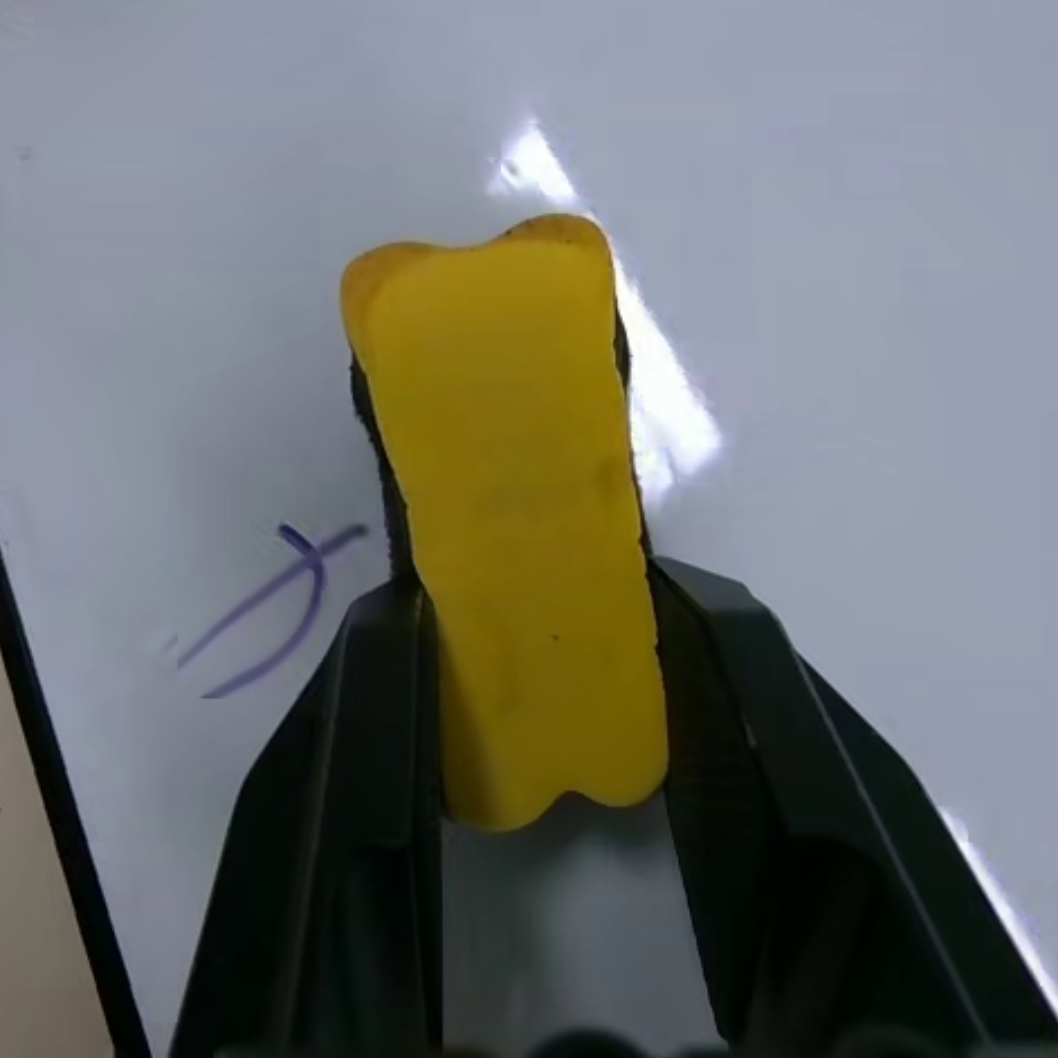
the yellow eraser est. width ... 23 mm.
the yellow eraser longest dimension ... 56 mm.
